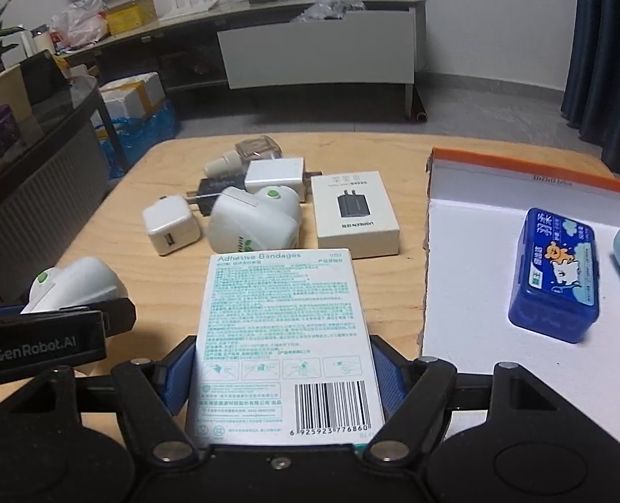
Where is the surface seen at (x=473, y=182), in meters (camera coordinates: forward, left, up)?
(0.274, -0.132, 0.055)

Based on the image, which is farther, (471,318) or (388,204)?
(388,204)

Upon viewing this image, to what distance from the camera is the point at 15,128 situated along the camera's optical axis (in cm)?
39.2

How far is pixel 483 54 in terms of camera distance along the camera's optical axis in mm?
1256

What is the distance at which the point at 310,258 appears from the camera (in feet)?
0.50

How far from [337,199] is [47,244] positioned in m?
0.49

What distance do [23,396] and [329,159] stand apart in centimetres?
33.6

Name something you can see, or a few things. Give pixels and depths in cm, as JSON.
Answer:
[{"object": "small bottle", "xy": [246, 155], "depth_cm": 33.2}, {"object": "orange-rimmed white tray", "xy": [528, 170], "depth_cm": 25.3}, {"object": "white charger box", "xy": [354, 212], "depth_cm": 25.9}, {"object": "white cube charger", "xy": [169, 227], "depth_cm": 26.9}, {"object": "blue tin", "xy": [555, 274], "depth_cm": 18.8}]

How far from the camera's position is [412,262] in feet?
0.83

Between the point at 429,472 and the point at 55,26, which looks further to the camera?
the point at 55,26

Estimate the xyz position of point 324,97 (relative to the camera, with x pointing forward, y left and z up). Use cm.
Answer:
(137.6, -6.3, 60.7)

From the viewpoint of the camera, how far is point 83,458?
0.05 m

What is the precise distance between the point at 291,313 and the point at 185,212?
178 mm

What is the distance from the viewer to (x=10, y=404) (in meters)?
0.06

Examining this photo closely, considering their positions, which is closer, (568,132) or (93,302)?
(93,302)

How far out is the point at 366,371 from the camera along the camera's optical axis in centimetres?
11.3

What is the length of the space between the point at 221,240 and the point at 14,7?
2.20 metres

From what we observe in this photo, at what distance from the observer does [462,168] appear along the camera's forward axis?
27.0cm
